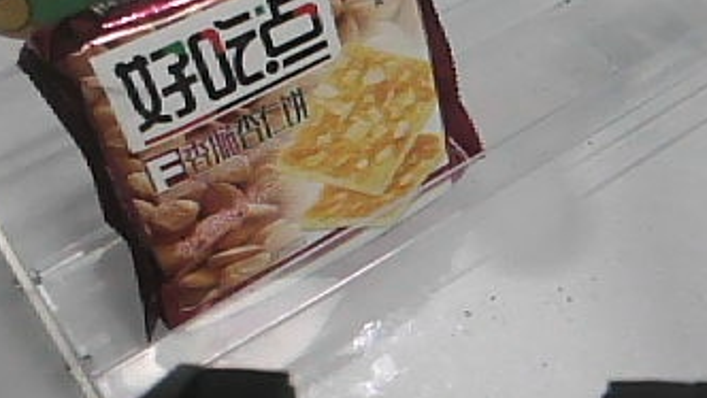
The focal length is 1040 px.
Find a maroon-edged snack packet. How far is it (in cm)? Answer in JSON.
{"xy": [260, 107], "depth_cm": 35.0}
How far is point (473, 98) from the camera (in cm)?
47.6
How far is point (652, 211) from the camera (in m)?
0.44
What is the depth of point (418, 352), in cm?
39.3
